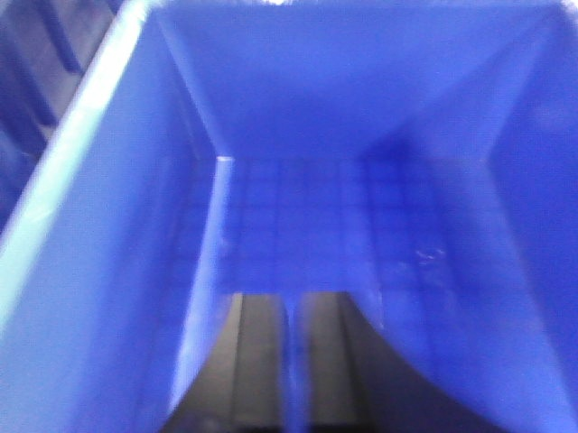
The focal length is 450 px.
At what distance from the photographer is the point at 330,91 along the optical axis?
417 millimetres

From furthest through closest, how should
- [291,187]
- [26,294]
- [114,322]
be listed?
1. [291,187]
2. [114,322]
3. [26,294]

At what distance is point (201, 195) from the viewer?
0.451 meters

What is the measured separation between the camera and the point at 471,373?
0.328m

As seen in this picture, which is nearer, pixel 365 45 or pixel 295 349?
pixel 295 349

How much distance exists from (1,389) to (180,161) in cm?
26.6

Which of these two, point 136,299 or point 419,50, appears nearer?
point 136,299

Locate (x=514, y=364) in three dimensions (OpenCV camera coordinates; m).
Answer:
(0.167, 0.121, 0.333)

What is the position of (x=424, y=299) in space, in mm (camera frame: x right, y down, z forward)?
(112, 81, 369)

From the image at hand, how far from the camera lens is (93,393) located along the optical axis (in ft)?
0.868

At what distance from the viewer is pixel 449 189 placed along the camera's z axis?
449 millimetres

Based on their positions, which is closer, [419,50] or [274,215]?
[419,50]

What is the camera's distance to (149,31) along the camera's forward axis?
13.88 inches

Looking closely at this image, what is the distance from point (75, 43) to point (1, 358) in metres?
0.475

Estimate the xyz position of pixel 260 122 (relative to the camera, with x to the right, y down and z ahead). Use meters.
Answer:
(-0.028, -0.080, 0.447)

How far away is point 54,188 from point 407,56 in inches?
11.72

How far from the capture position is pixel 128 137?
313mm

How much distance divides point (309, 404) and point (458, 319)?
315 millimetres

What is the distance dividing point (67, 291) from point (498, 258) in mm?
339

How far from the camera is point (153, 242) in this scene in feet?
1.180

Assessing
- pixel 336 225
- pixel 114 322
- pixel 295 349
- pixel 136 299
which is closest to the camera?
pixel 295 349

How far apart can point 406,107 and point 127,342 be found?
0.314 meters

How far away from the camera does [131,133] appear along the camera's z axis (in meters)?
0.318
